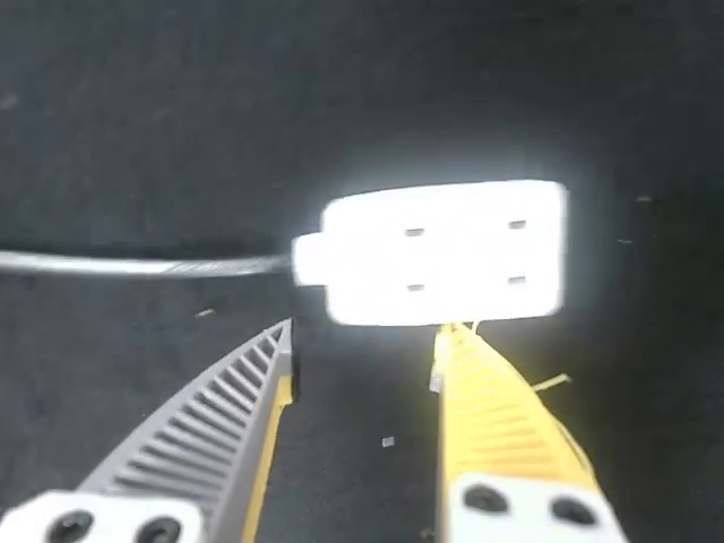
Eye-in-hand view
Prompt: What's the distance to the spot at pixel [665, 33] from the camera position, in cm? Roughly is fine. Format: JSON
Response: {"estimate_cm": 12}

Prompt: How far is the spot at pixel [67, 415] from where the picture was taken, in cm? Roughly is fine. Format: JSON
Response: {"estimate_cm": 14}

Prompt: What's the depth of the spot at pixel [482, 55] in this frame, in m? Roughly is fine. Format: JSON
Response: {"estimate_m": 0.12}

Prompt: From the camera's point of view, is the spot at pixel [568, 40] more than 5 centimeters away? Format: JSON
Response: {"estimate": true}

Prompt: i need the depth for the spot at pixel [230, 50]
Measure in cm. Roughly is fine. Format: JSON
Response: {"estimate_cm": 12}

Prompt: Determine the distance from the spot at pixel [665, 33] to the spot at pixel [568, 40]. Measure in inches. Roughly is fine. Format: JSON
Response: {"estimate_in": 1}

